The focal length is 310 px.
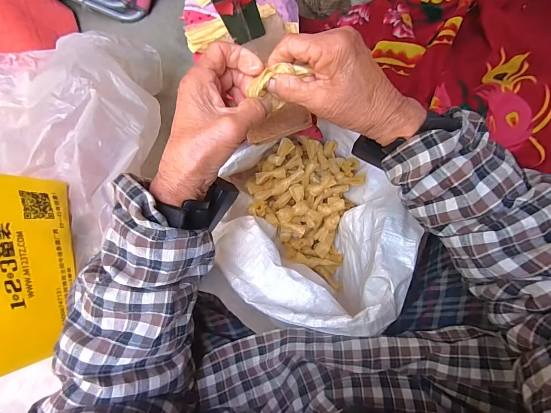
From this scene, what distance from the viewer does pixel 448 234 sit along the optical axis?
0.259 metres

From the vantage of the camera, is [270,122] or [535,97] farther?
[535,97]

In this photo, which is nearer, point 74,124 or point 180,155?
point 180,155

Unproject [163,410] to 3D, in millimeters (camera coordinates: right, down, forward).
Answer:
(-93, 170, 255)

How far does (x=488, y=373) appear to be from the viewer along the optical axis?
290 mm

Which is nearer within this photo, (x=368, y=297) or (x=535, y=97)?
(x=368, y=297)

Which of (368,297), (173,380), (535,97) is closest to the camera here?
(173,380)

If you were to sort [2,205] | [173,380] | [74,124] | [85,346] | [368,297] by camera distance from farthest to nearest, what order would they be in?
[74,124] > [2,205] > [368,297] > [173,380] > [85,346]

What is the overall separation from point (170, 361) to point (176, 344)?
0.019 m

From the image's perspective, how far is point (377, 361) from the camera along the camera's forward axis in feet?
1.009

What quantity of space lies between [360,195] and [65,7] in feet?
2.937

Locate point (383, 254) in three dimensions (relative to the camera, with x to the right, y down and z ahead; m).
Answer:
(0.118, 0.052, 0.335)

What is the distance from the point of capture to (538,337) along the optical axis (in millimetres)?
219

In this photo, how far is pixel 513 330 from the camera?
23.8 centimetres

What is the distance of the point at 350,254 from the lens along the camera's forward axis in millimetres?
445

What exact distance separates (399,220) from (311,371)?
197 millimetres

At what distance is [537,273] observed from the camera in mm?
221

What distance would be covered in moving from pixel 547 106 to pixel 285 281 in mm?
437

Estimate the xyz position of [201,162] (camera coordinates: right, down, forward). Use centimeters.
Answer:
(-5.6, -3.4, 23.4)

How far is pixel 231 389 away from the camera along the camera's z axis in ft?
1.052

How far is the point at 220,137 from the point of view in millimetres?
230

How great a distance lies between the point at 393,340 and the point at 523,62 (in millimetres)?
446

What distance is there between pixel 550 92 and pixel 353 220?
1.058 ft
